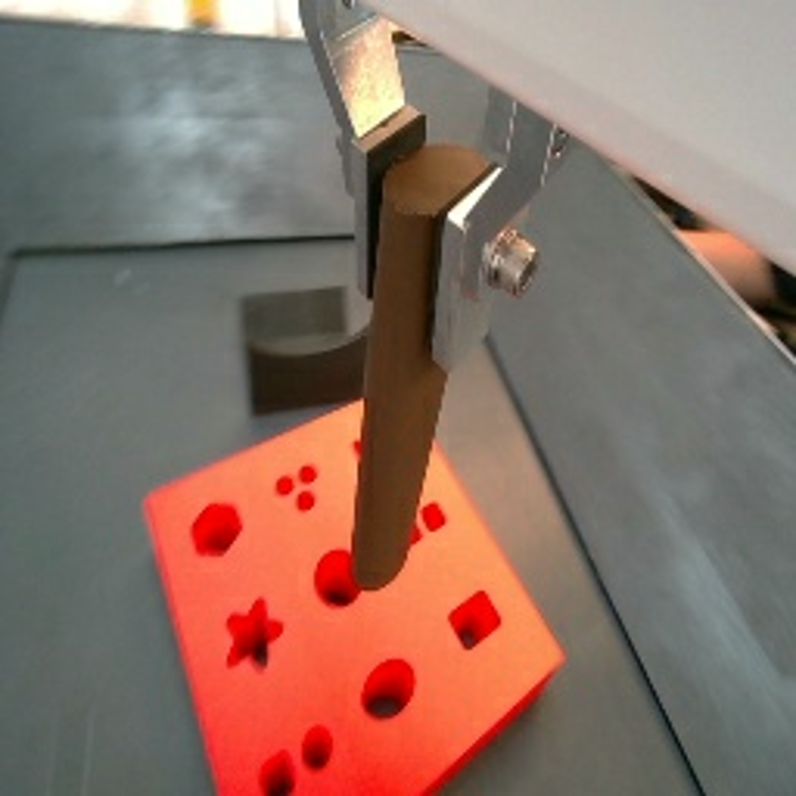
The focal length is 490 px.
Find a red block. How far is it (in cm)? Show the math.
Position in the image: (303, 679)
Edges: (190, 684), (498, 551)
Size in pixels = √((498 − 190)² + (684 − 551)²) = 335 px
Physical size ≈ 22.8 cm
Depth = focal length × physical size ÷ size in pixels = 490 × 22.8 ÷ 335 = 33.3 cm
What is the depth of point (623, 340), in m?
0.50
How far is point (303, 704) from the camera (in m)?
0.30
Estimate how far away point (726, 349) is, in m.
0.44
